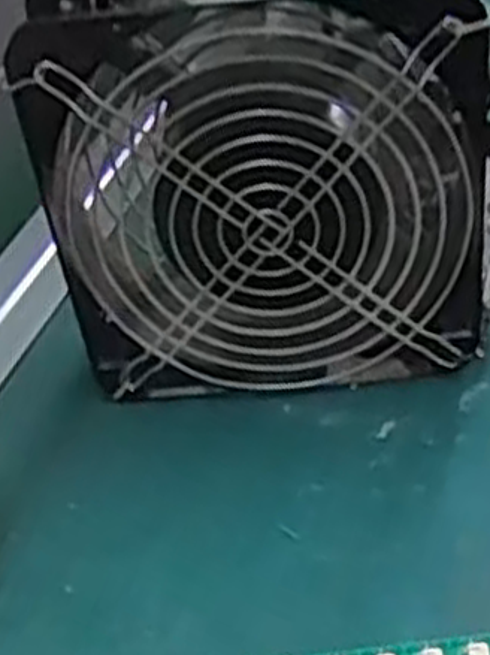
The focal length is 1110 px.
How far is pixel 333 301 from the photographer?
1.335 feet

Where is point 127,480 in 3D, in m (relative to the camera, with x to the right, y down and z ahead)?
(-0.044, 0.057, 0.411)

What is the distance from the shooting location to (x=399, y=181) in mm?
381

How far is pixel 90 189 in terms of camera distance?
1.266 ft

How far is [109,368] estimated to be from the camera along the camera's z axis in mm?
435

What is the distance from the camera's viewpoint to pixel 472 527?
37.0 cm

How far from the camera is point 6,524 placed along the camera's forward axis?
0.396 m

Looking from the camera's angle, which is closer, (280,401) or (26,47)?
(26,47)

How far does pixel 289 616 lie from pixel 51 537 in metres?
0.095

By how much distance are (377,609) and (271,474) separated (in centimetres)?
7.4

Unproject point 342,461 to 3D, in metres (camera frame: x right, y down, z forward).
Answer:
(0.036, 0.049, 0.405)

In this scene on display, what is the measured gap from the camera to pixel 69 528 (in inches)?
15.49

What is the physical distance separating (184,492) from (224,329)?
6.3cm

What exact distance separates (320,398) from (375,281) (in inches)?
2.20

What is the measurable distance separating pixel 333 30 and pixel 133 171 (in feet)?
0.258

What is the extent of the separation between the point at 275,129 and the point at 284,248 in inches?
1.73

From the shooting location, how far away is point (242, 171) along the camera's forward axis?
0.380 meters

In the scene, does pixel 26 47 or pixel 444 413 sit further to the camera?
pixel 444 413

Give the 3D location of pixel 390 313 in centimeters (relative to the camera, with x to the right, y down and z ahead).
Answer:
(5.3, -0.5, 41.0)

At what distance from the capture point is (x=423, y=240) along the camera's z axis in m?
0.393

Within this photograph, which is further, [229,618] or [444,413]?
[444,413]
